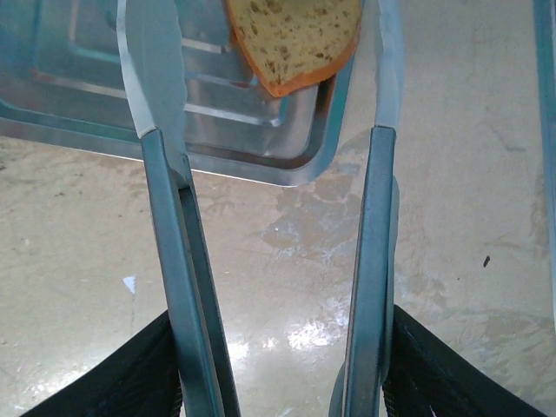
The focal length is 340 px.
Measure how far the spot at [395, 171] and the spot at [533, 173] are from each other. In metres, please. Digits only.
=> 0.122
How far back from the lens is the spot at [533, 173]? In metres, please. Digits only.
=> 0.281
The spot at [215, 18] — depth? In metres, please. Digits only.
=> 0.240
